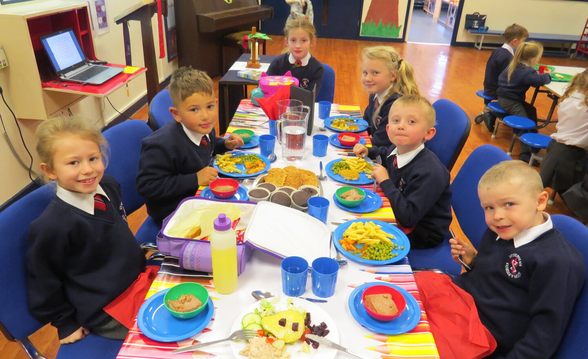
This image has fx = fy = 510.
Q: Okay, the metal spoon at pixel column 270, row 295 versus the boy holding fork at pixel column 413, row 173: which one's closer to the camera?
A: the metal spoon
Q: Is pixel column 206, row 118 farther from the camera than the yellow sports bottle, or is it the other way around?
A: pixel column 206, row 118
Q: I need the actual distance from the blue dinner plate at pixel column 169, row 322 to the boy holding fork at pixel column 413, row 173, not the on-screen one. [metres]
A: 0.98 m
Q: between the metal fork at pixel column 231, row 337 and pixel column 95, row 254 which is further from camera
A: pixel column 95, row 254
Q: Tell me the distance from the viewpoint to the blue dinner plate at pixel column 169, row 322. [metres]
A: 1.14 m
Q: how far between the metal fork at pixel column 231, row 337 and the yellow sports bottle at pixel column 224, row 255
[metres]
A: 0.19 m
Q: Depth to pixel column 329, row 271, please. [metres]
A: 1.24 m
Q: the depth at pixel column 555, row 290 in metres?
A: 1.22 m
